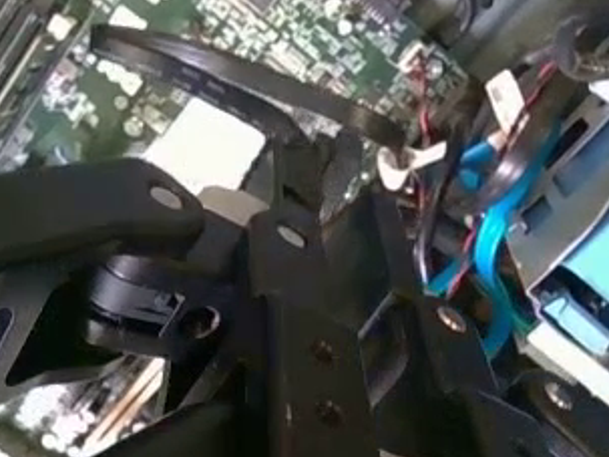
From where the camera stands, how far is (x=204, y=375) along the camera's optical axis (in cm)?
10.3

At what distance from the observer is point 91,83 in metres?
0.333

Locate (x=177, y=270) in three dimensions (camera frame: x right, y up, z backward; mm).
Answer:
(-17, -6, -104)

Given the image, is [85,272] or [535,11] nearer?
[85,272]

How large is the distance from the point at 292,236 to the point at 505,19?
23.5cm

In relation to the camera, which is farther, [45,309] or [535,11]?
[535,11]

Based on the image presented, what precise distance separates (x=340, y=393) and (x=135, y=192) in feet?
0.134

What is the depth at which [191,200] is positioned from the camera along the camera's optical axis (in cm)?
11.3

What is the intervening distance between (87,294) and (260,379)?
0.094 feet

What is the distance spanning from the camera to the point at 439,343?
0.114 meters

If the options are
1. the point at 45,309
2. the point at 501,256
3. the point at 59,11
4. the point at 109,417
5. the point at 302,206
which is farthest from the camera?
the point at 109,417

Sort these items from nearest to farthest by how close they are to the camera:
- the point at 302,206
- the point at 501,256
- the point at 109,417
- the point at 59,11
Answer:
the point at 302,206 < the point at 501,256 < the point at 59,11 < the point at 109,417

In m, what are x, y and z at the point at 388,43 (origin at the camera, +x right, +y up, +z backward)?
(0.034, 0.073, -0.318)

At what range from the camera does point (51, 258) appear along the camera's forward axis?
0.091m

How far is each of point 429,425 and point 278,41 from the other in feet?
0.800

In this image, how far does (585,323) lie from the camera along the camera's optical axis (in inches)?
7.96

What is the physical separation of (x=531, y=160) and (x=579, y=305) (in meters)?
0.046

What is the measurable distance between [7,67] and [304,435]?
290 millimetres

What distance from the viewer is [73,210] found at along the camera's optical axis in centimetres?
9.6

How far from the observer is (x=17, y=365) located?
9.2cm

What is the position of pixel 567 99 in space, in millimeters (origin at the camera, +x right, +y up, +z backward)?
(74, 36, -223)

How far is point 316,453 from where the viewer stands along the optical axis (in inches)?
2.97

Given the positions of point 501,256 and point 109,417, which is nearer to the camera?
point 501,256
